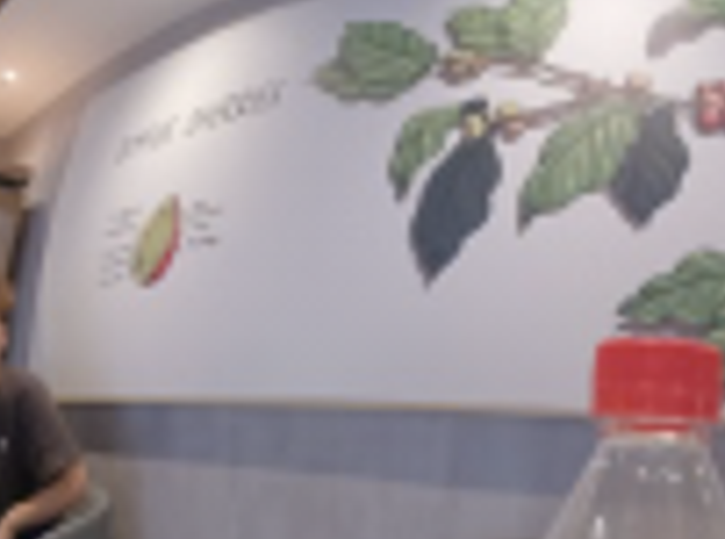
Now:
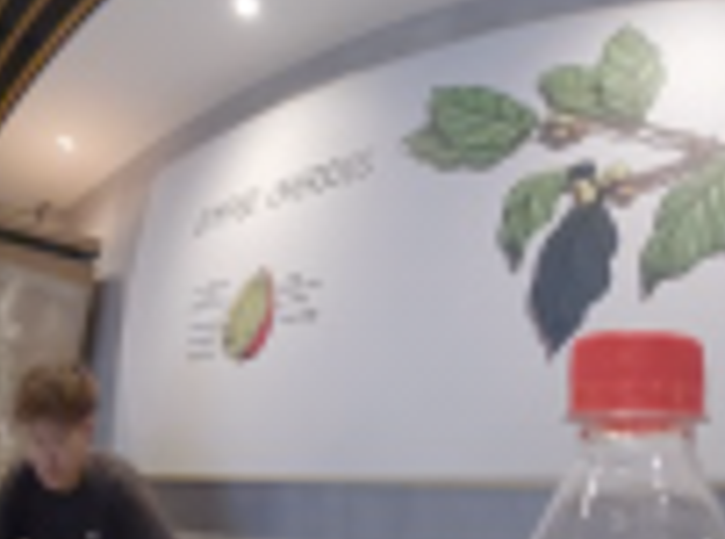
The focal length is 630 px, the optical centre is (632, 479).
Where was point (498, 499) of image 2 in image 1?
[364, 422]
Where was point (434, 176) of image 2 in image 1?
[336, 108]
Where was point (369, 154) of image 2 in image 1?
[280, 85]
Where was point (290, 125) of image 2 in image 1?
[212, 57]
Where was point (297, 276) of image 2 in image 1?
[202, 204]
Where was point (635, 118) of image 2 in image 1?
[533, 58]
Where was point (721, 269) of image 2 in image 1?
[597, 206]
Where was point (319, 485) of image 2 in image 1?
[203, 405]
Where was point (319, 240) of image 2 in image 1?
[226, 168]
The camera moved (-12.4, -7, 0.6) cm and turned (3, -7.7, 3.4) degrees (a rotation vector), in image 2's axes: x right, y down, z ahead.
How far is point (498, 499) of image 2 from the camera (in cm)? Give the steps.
Same point in image 1: (364, 422)
Lens distortion: too large to triangulate
Depth by eye ≈ 137.8 cm
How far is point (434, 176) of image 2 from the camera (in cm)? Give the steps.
Same point in image 1: (336, 108)
Lens distortion: too large to triangulate
Depth by eye ≈ 137.1 cm
